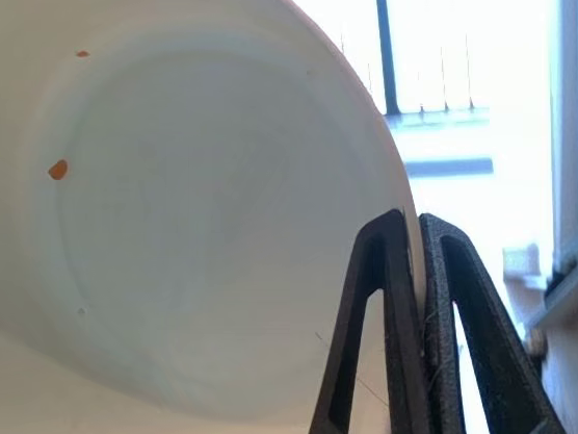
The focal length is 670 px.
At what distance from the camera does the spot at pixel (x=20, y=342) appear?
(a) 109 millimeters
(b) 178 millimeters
(b) 178 millimeters
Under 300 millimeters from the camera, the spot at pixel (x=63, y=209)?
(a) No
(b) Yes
(b) Yes
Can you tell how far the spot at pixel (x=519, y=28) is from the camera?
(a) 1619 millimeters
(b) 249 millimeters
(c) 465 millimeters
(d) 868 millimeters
(a) 1619 millimeters
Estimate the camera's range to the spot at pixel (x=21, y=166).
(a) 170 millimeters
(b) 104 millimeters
(a) 170 millimeters
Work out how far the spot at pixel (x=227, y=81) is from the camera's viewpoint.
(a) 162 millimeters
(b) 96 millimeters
(a) 162 millimeters
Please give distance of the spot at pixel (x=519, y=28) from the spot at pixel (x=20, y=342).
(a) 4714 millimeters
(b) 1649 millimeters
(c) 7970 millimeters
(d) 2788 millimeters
(b) 1649 millimeters
